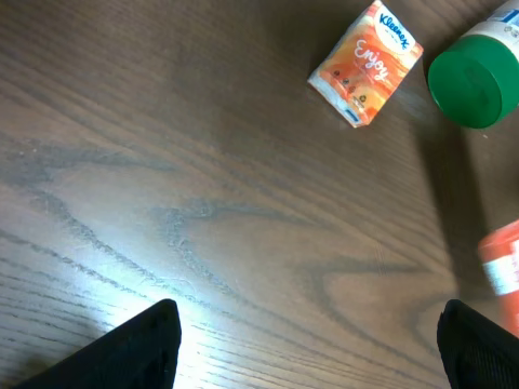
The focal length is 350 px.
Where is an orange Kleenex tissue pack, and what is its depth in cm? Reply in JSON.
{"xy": [356, 79], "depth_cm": 23.8}
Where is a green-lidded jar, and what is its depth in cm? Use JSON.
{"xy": [515, 49], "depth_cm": 23.3}
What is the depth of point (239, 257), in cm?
25.2
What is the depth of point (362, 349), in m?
0.285
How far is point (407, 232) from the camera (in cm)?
29.1
